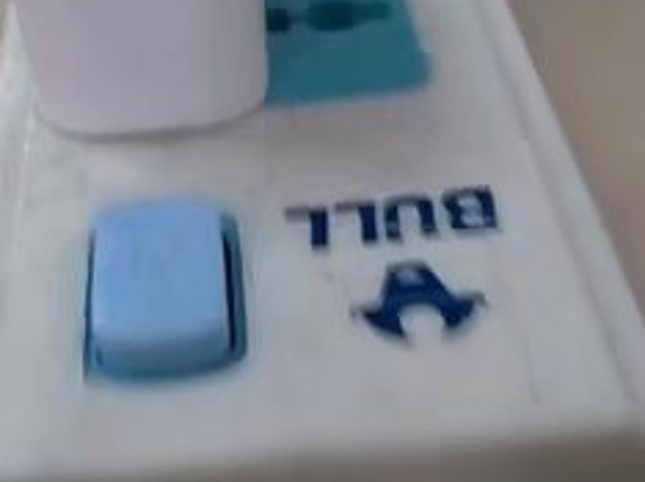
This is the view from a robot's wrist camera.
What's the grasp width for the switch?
Roughly 1.2 centimeters.
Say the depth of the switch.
It's roughly 8.7 centimeters from the lens.
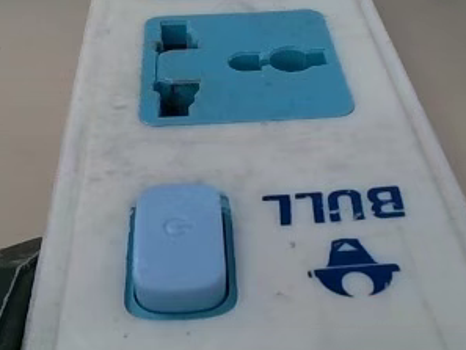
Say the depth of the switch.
It's roughly 6.9 centimeters from the lens.
